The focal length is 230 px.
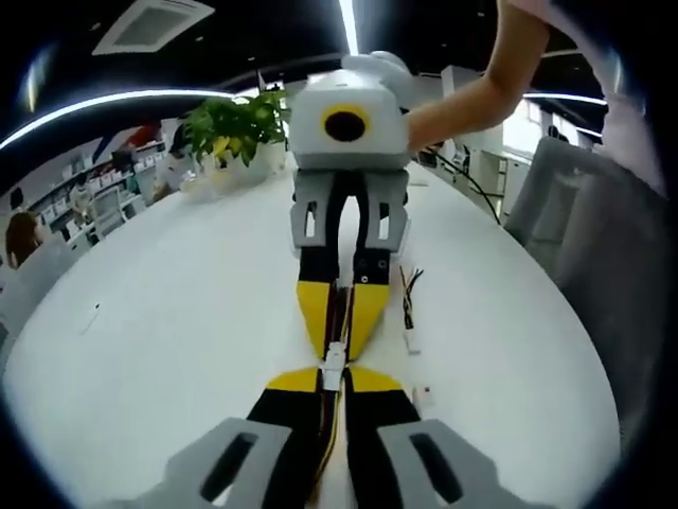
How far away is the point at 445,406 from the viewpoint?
9.5 centimetres

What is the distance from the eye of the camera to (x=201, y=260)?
0.844 ft

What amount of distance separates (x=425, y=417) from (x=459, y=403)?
2.2 centimetres

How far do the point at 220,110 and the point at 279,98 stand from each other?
173 mm

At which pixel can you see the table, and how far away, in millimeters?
(159,329), 155 millimeters

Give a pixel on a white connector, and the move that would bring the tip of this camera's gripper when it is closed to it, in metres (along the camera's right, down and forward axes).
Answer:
[333, 367], offset (0.000, 0.010, -0.006)

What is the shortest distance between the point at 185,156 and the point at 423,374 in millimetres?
1637

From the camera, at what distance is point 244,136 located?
505 mm

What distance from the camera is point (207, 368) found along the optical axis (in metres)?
0.126

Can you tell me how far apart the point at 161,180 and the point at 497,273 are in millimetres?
1740

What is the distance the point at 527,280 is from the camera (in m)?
0.170

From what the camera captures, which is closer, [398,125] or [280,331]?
[398,125]

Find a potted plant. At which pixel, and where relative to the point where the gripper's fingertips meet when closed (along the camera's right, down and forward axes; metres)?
[235,127], offset (-0.276, -0.419, 0.366)

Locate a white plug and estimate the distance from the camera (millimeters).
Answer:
(408, 337), 141 millimeters

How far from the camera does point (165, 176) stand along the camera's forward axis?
1091 mm

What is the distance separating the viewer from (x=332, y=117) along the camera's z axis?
4.18 inches

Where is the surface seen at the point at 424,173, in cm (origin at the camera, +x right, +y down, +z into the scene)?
(25.5, -26.0, 58.5)

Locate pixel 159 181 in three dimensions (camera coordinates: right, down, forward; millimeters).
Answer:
(-1229, -555, 1112)

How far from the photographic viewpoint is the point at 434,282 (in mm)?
186

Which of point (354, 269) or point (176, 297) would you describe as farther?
point (176, 297)

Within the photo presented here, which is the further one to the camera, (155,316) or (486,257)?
(486,257)
